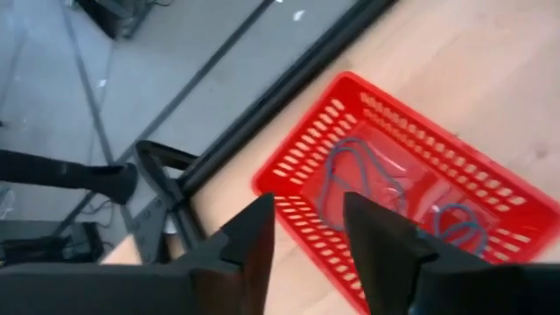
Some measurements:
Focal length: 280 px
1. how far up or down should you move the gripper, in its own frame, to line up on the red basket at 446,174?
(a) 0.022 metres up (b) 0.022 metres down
b
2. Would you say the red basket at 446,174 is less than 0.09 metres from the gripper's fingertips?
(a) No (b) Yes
a
